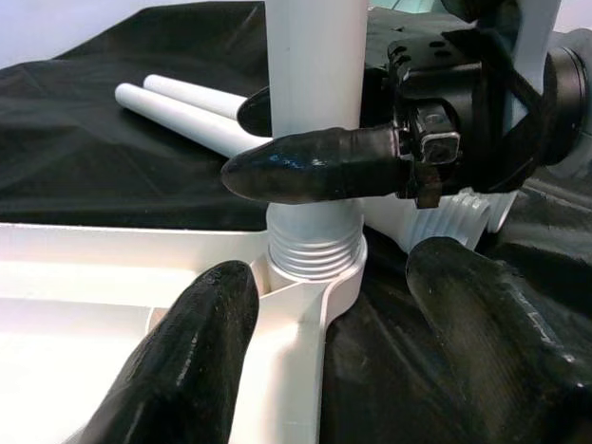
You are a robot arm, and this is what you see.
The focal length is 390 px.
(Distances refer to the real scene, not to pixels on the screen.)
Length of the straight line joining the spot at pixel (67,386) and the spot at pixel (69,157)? Close to 181 millimeters.
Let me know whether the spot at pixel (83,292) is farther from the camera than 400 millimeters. No.
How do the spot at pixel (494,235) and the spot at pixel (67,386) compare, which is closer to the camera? The spot at pixel (67,386), by the look of it.
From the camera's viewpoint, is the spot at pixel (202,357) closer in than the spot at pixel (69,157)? Yes.
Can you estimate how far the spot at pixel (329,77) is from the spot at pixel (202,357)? I'd say 104 millimeters.
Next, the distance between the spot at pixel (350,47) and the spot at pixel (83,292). I'd say 191 millimeters.
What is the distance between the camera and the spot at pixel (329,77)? Looks like 133 millimeters.
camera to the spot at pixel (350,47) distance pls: Looks like 130 millimeters.
